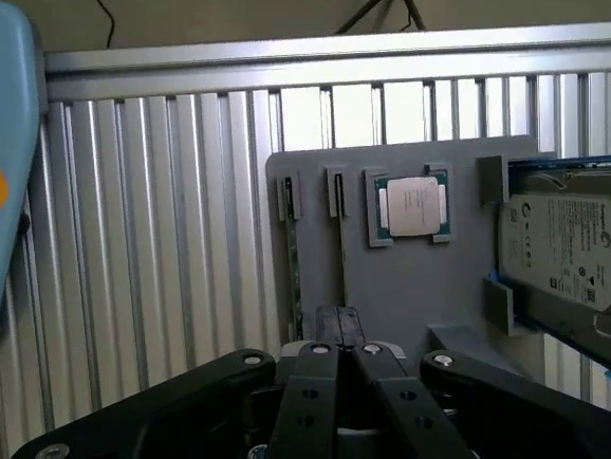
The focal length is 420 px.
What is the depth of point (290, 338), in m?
0.328
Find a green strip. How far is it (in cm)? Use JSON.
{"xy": [293, 280], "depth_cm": 30.3}
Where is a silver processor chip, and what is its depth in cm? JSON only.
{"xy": [411, 208], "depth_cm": 30.4}
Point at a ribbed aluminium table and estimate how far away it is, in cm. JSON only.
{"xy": [159, 270], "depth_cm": 33.2}
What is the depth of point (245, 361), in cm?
10.5
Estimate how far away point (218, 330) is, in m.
0.334
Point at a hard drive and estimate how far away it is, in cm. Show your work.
Location: (570, 249)
Edge pixels: (570, 160), (570, 343)
Span in pixels = 343 − 160 = 183 px
Actual span ≈ 10.5 cm
Depth = focal length × actual span ÷ span in pixels = 420 × 10.5 ÷ 183 = 24.1 cm
